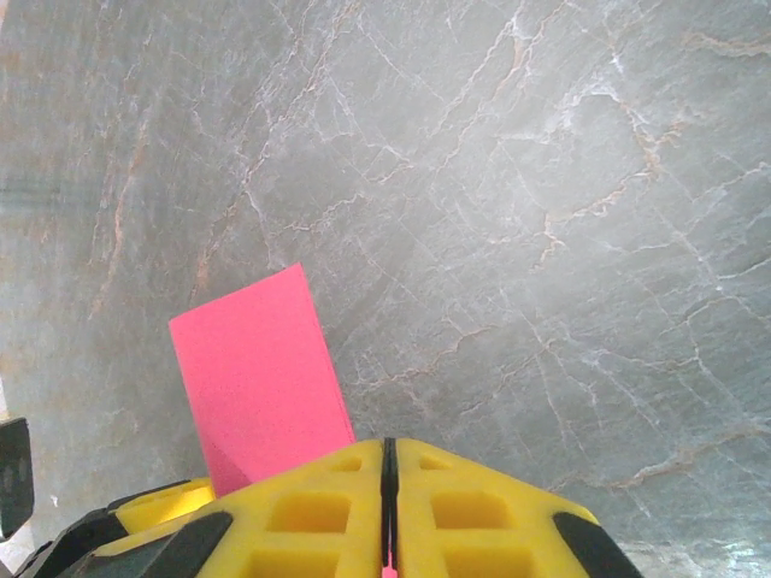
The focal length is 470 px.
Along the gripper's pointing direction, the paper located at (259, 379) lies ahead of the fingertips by 0.114m.
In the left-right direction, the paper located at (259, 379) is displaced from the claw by 0.063m to the left.
